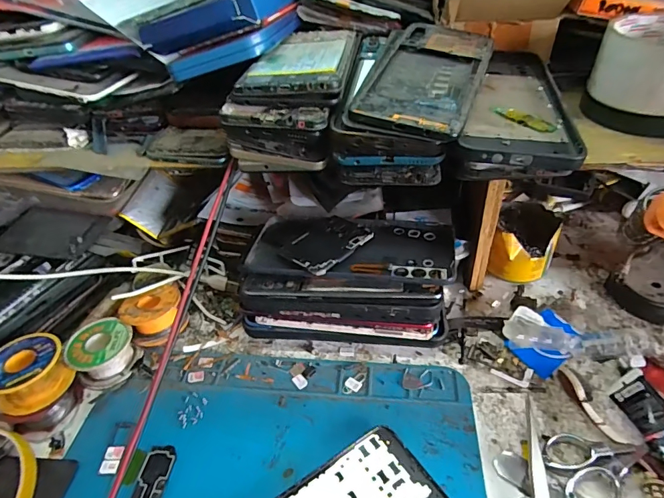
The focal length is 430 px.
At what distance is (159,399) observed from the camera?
34.2 centimetres

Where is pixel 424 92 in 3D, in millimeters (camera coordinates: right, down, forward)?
(65, -110, 301)

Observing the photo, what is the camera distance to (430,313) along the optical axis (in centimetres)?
32.1

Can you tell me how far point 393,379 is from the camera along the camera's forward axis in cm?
34.5

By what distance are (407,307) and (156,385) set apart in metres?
0.18

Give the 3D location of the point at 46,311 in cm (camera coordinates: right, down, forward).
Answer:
(-25.6, 5.6, 38.2)

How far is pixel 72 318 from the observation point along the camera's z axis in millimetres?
403

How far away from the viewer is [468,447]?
0.30 meters

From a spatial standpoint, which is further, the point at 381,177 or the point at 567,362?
the point at 567,362

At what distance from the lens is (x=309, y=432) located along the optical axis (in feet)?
1.03

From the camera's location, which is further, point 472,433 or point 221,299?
point 221,299

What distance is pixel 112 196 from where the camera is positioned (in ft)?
1.39

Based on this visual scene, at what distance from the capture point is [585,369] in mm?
345

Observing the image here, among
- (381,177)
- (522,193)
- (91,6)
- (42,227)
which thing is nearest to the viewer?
(381,177)

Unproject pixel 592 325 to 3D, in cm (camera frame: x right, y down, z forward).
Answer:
(22.8, 6.7, 37.4)

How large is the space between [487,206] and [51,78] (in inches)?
14.65

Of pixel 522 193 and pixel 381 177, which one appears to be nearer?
pixel 381 177

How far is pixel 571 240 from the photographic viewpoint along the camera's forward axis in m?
0.46

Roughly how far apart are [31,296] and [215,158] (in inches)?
7.96

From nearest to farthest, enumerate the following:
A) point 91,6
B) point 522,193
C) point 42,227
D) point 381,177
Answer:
1. point 381,177
2. point 91,6
3. point 42,227
4. point 522,193

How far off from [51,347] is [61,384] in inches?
1.20

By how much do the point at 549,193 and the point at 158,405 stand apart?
18.69 inches

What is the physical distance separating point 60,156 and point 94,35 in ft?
0.36
